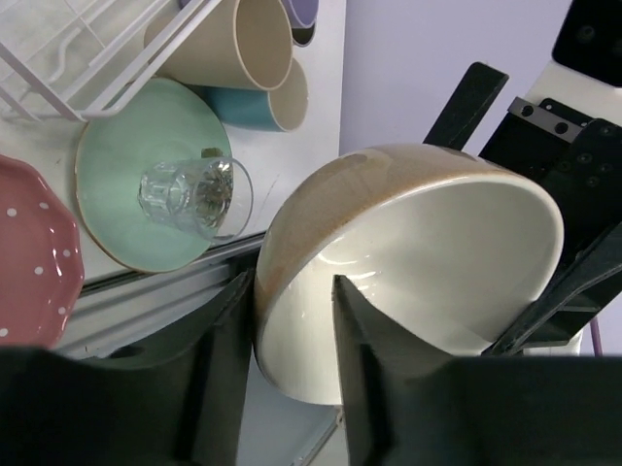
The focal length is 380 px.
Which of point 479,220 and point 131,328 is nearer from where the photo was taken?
point 479,220

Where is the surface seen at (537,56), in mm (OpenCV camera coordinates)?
(376, -295, 619)

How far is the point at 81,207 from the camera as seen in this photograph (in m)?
0.320

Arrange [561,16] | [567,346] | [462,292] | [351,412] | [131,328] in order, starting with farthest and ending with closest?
[561,16] → [131,328] → [567,346] → [462,292] → [351,412]

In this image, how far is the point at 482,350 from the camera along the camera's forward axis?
0.557ft

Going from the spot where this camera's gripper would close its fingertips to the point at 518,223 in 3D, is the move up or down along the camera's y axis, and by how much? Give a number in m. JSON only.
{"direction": "up", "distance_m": 0.022}

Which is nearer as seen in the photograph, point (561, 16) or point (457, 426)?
point (457, 426)

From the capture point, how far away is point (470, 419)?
3.1cm

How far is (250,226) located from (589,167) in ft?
1.444

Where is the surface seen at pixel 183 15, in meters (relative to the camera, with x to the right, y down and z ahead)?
(-0.096, -0.168, 0.287)

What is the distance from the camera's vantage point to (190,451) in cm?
7.2

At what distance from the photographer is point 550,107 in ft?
0.676

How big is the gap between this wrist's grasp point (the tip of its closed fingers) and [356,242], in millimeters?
41

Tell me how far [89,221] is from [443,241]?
300 mm

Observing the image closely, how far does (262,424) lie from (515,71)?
2.459ft

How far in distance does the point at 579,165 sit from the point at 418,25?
62.4 cm

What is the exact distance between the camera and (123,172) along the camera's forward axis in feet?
1.201

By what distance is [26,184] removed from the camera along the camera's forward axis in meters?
0.288

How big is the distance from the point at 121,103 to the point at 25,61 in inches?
5.64

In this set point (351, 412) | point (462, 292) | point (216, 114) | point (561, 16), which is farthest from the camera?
point (561, 16)

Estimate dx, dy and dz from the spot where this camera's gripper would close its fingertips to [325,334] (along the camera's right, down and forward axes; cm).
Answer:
(1.3, 2.9, 3.0)

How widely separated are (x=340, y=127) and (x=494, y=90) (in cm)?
63.0

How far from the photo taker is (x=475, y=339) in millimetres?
172

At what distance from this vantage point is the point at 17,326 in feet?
0.985

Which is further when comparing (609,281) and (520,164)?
(520,164)

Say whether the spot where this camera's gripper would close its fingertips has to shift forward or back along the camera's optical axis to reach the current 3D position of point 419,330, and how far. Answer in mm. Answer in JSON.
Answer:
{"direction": "forward", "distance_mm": 31}

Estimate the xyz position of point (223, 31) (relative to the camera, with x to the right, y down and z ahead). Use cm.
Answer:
(-7.0, -16.5, 30.5)
